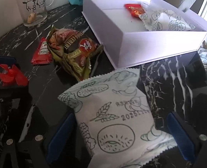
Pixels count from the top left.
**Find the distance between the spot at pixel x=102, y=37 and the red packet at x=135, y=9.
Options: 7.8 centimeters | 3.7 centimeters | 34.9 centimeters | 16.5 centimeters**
16.5 centimeters

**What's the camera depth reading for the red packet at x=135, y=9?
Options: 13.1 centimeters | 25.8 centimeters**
25.8 centimeters

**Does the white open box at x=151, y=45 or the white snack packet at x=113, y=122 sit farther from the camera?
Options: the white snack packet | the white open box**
the white open box

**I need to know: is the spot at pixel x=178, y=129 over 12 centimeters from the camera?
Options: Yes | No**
No

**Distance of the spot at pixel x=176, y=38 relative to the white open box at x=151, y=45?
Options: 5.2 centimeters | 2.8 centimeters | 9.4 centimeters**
5.2 centimeters

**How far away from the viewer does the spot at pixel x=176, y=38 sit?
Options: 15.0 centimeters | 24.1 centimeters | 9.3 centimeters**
15.0 centimeters

